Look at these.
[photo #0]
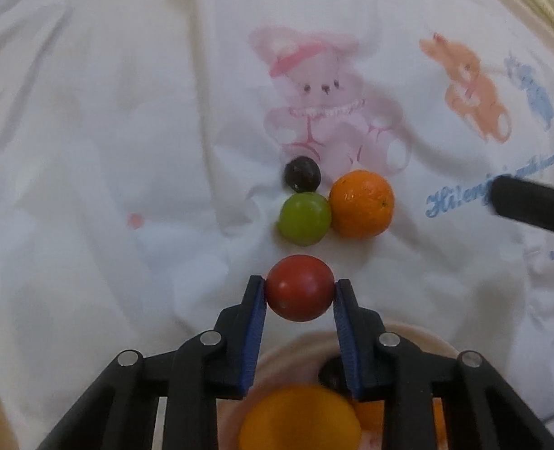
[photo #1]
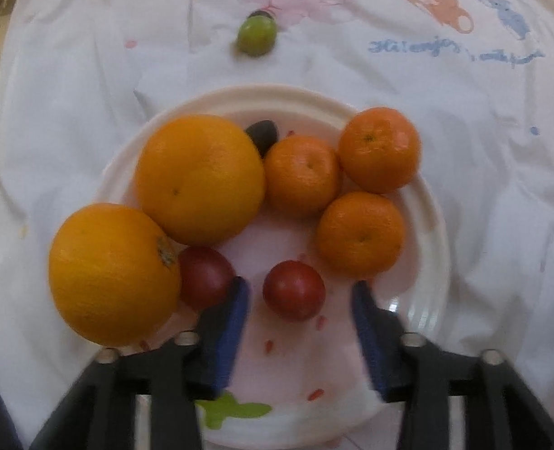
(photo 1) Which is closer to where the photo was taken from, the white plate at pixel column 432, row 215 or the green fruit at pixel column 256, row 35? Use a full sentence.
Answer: From the camera's viewpoint, the closer of the white plate at pixel column 432, row 215 and the green fruit at pixel column 256, row 35 is the white plate.
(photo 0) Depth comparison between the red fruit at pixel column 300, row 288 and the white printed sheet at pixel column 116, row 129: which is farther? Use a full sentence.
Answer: Between the red fruit at pixel column 300, row 288 and the white printed sheet at pixel column 116, row 129, the more distant from the lens is the white printed sheet.
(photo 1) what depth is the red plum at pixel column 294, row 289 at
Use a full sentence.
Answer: The estimated depth of the red plum at pixel column 294, row 289 from the camera is 12.1 centimeters.
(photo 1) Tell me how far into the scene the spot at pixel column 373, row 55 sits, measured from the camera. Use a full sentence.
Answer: The z-distance from the camera to the spot at pixel column 373, row 55 is 18.4 centimeters.
